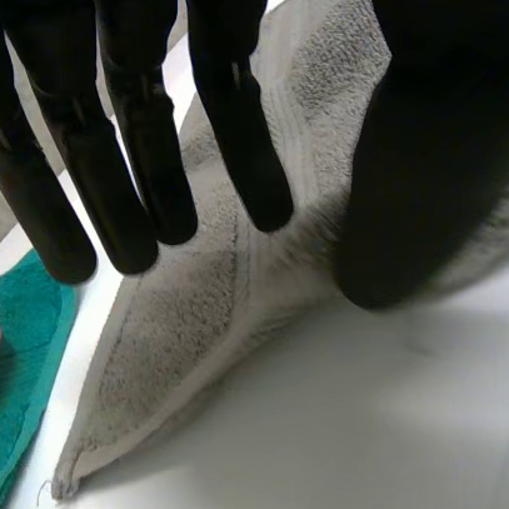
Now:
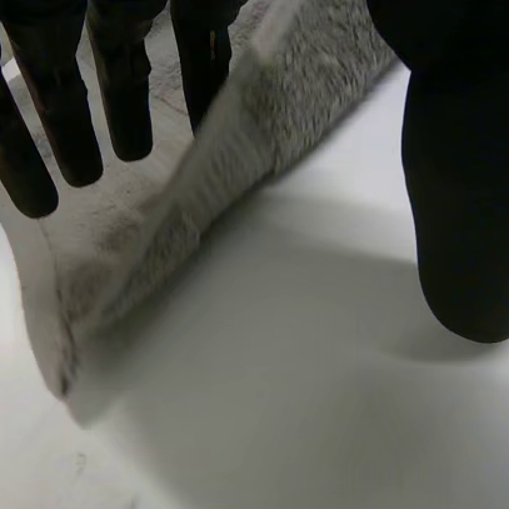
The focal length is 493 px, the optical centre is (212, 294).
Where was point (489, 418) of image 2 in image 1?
out of view
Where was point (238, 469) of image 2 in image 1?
out of view
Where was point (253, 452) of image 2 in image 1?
out of view
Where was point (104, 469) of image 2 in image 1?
out of view
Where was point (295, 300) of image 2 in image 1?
out of view
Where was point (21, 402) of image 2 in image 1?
out of view
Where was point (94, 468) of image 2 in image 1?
out of view
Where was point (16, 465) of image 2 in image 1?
out of view
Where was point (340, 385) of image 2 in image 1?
out of view
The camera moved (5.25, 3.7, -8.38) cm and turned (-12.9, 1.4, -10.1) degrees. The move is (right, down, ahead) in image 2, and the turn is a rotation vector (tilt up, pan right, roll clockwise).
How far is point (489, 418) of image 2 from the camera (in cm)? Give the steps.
In image 1: out of view, so can't triangulate
Depth ~ 10.9 cm
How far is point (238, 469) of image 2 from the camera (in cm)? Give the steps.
In image 1: out of view, so can't triangulate
Depth ~ 12.2 cm
